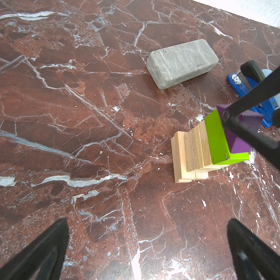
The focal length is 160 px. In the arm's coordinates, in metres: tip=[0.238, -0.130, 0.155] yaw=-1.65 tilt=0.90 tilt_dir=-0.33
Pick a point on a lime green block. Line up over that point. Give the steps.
Lime green block: pixel (217, 138)
Where the gripper would land: (116, 218)
Offset right in the picture ≈ 0.102 m
Offset up in the picture ≈ 0.084 m
Picture right, in the arm's axes = (cos(yaw), sin(yaw)) = (cos(-1.65), sin(-1.65)) = (-0.079, -0.997)
Picture up, in the arm's axes = (-sin(yaw), cos(yaw)) = (0.997, -0.079)
Move = offset right · picture right + offset up · picture up = 0.102 · (-0.079, -0.997) + 0.084 · (0.997, -0.079) = (0.076, -0.108) m
New position = tip + move = (0.238, -0.130) + (0.076, -0.108) = (0.314, -0.238) m
Length of the move = √(0.076² + (-0.108)²) = 0.132 m
Lined up already (within 0.02 m)? 0.132 ≥ 0.02, so no
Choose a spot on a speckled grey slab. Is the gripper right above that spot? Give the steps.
Speckled grey slab: pixel (182, 63)
Where the gripper would land: (116, 218)
Offset right in the picture ≈ 0.107 m
Offset up in the picture ≈ 0.266 m
Picture right, in the arm's axes = (cos(yaw), sin(yaw)) = (cos(-1.65), sin(-1.65)) = (-0.079, -0.997)
Picture up, in the arm's axes = (-sin(yaw), cos(yaw)) = (0.997, -0.079)
Move = offset right · picture right + offset up · picture up = 0.107 · (-0.079, -0.997) + 0.266 · (0.997, -0.079) = (0.257, -0.128) m
New position = tip + move = (0.238, -0.130) + (0.257, -0.128) = (0.495, -0.258) m
Length of the move = √(0.257² + (-0.128)²) = 0.287 m
Lined up (within 0.02 m)? 0.287 ≥ 0.02, so no
